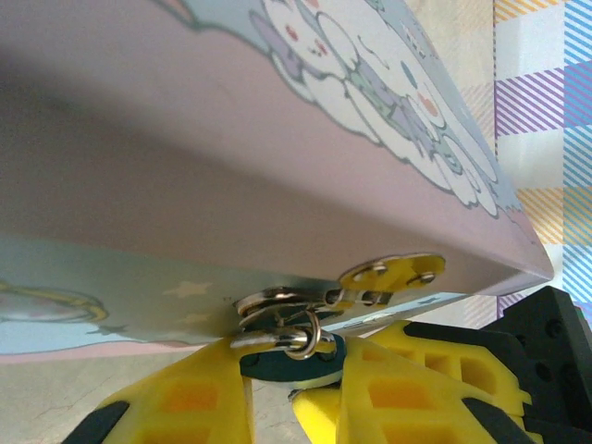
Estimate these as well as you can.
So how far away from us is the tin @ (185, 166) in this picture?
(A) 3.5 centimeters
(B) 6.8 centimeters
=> (A) 3.5 centimeters
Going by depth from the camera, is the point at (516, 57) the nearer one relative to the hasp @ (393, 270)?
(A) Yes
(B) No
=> (B) No
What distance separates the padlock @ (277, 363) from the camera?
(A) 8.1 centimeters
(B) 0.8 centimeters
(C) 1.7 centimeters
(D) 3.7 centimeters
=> (A) 8.1 centimeters
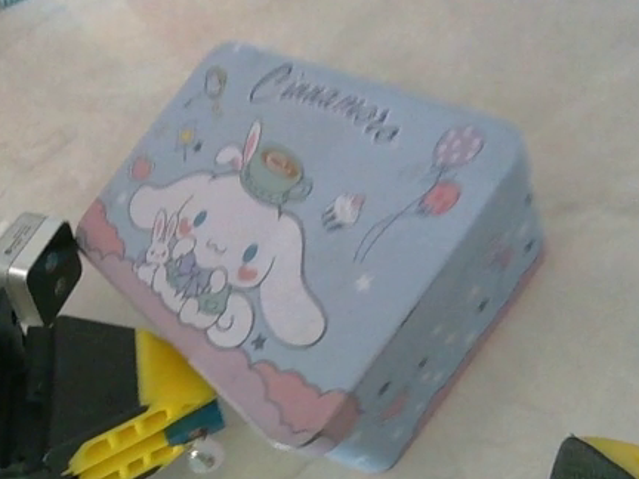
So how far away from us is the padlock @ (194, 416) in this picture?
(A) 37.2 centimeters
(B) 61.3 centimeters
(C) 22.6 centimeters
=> (C) 22.6 centimeters
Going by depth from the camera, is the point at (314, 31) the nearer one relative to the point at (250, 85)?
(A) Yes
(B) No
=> (B) No
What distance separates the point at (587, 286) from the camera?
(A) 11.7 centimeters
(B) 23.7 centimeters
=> (B) 23.7 centimeters
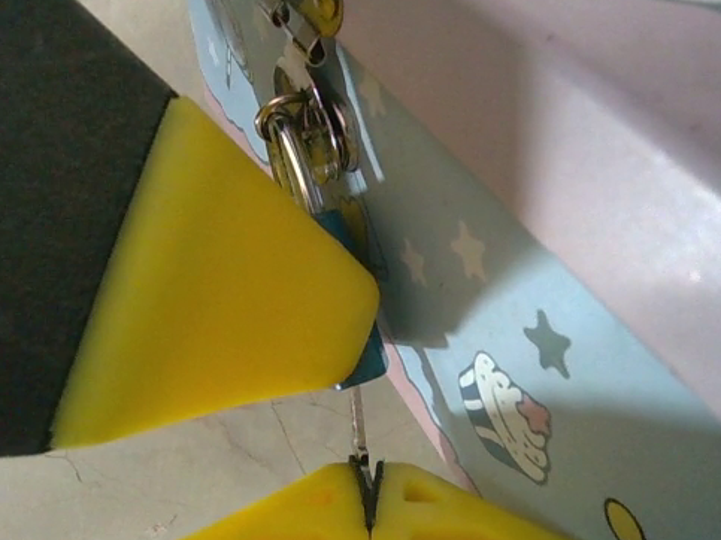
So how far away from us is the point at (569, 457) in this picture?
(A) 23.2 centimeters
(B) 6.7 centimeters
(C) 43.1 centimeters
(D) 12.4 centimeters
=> (B) 6.7 centimeters
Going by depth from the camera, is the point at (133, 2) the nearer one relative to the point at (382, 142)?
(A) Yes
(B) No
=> (B) No
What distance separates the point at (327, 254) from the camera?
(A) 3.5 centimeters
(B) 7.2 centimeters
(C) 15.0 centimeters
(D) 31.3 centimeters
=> (B) 7.2 centimeters
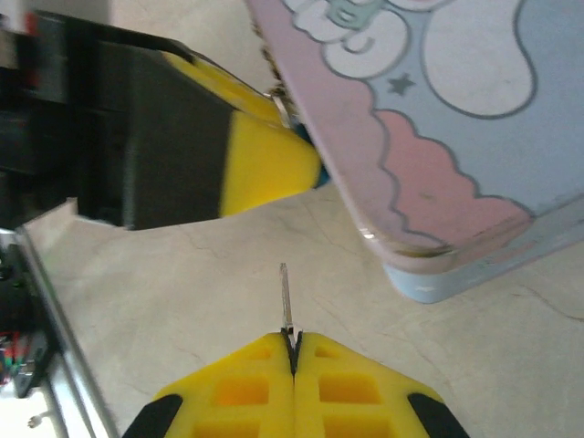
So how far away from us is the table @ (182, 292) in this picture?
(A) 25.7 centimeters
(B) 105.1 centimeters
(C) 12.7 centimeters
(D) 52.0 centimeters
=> (A) 25.7 centimeters
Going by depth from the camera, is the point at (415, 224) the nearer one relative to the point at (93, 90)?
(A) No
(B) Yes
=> (B) Yes
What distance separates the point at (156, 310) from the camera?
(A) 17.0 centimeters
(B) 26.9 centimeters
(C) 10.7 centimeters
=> (B) 26.9 centimeters
